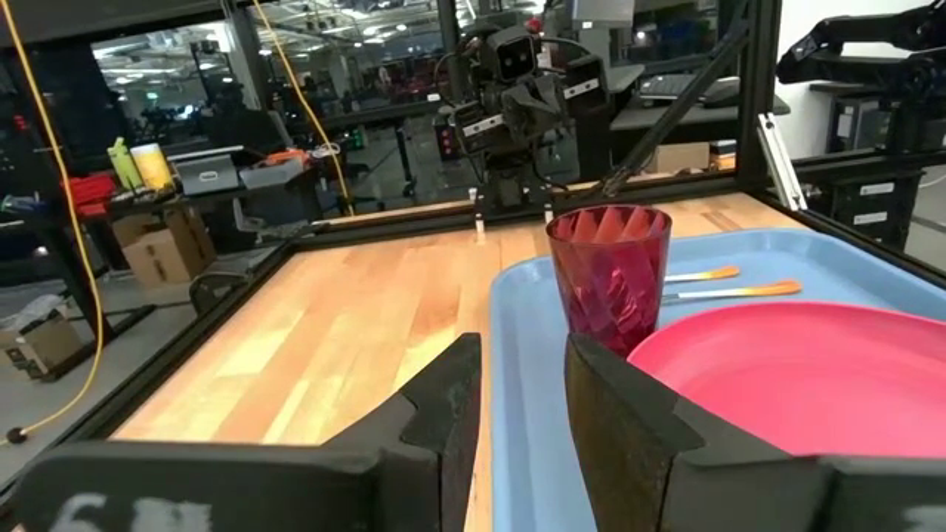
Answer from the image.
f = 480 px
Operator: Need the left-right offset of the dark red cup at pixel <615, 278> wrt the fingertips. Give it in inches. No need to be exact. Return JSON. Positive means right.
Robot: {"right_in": 3}
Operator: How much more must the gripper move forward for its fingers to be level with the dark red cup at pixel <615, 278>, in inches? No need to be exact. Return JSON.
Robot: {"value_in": 9}
